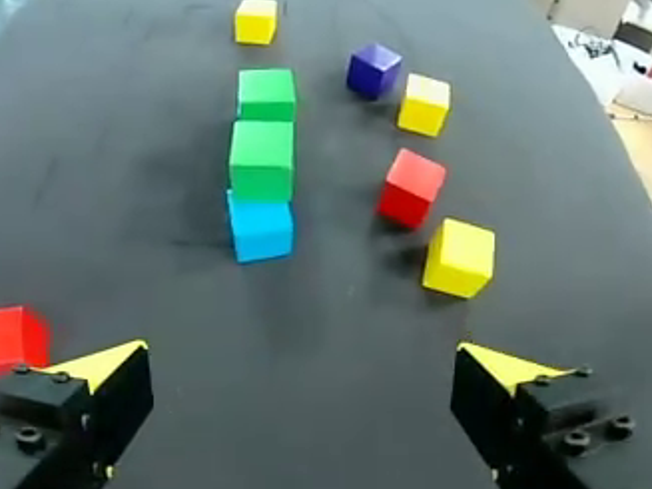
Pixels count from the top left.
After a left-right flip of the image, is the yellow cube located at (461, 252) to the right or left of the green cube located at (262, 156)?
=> left
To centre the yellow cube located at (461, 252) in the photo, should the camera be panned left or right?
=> right
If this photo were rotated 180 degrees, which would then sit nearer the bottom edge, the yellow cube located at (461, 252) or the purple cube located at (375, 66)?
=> the purple cube
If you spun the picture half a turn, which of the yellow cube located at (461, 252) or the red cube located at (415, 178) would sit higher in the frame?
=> the yellow cube
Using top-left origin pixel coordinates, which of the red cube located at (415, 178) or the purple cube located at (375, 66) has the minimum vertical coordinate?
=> the purple cube
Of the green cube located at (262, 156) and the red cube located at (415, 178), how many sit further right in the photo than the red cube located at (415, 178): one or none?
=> none
